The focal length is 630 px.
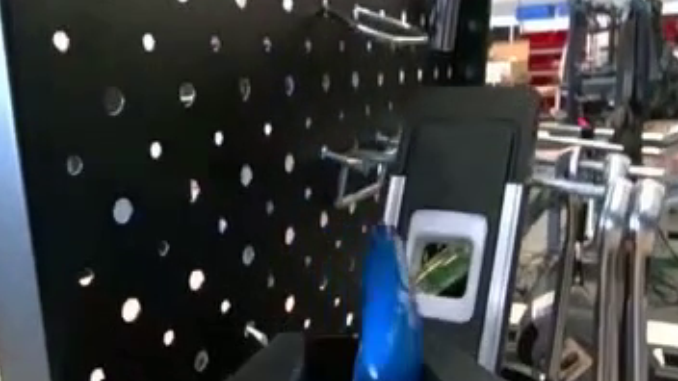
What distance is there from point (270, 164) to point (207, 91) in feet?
0.131

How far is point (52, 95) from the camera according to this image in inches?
4.59

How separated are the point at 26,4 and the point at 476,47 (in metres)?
0.259

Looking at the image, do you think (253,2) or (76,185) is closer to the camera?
(76,185)

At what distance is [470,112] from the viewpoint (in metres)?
0.197

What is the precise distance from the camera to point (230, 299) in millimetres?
186

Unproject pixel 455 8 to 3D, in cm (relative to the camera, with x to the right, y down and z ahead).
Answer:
(4.9, -7.7, 27.9)

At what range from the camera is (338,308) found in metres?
0.255

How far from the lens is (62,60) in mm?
119

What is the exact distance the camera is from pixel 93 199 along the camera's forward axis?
0.130 metres

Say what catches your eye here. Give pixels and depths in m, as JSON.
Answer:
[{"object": "board", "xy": [183, 152], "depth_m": 0.162}]

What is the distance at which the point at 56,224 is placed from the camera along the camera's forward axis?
11.8 centimetres

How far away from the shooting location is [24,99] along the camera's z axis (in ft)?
0.356

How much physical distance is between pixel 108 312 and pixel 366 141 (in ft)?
0.495

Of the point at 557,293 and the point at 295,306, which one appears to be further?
the point at 295,306

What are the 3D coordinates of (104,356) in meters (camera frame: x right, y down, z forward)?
(-0.053, 0.038, 0.135)

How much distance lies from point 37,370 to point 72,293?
17 mm

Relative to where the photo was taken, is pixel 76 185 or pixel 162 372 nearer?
pixel 76 185
